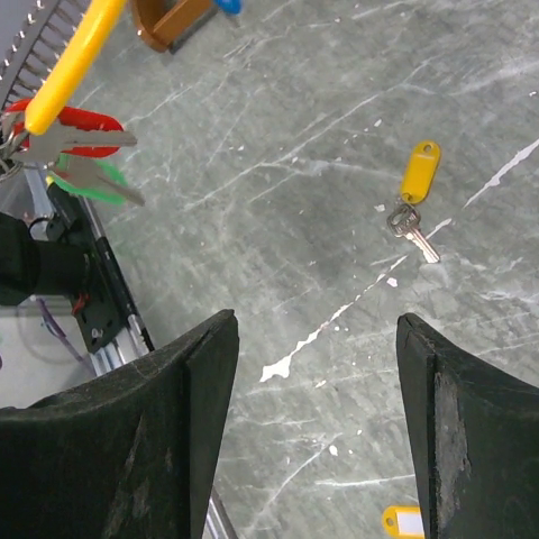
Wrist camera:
Question: If I poke the silver key near x=404, y=221 on its right side, will it slide toward the centre of the photo?
Answer: Yes

Question: From the wrist camera's view, if the gripper slides right, is it moving toward or away from the yellow-tagged key near x=423, y=162?
Answer: Toward

